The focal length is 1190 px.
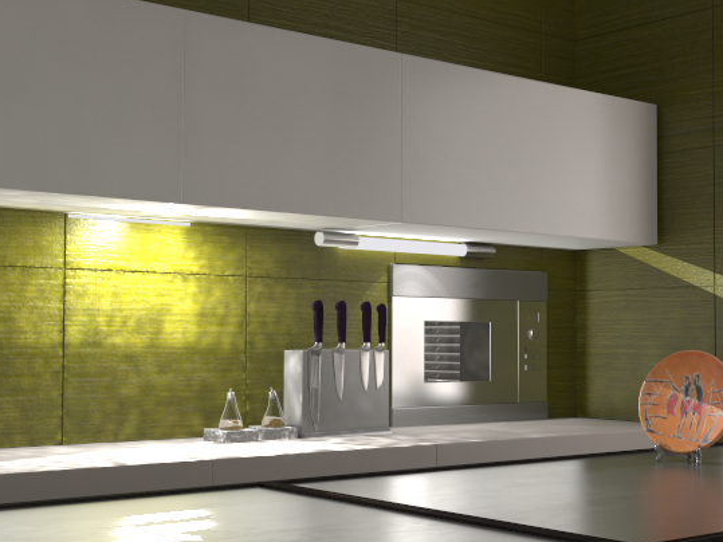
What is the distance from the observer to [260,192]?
108 inches

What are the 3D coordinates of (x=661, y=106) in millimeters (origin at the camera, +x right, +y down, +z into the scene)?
(923, -506, 3721)

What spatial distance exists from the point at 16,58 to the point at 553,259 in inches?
80.8

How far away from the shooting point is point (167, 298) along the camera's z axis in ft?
9.65

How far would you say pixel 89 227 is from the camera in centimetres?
281

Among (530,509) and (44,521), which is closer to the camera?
(44,521)

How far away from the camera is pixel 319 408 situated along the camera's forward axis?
10.0 feet

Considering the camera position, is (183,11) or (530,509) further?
(183,11)

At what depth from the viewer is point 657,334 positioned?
3.70 meters

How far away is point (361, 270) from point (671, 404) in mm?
1376

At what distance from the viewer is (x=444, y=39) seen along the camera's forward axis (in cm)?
361

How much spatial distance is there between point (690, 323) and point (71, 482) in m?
2.07

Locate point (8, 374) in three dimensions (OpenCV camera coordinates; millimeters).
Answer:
(-802, 236, 2665)

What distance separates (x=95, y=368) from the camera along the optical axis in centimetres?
281

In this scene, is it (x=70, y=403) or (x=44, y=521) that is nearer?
(x=44, y=521)

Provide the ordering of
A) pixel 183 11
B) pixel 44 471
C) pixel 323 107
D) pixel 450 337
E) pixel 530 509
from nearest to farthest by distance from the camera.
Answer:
1. pixel 530 509
2. pixel 44 471
3. pixel 183 11
4. pixel 323 107
5. pixel 450 337

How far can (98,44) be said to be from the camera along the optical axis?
2476 mm

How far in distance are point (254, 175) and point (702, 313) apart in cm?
156

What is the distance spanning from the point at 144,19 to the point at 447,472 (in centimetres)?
125

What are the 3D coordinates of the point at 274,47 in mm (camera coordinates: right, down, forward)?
(-204, -520, 2774)

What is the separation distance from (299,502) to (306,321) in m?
1.71

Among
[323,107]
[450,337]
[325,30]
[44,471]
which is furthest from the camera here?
[450,337]

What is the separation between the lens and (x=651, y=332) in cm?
372
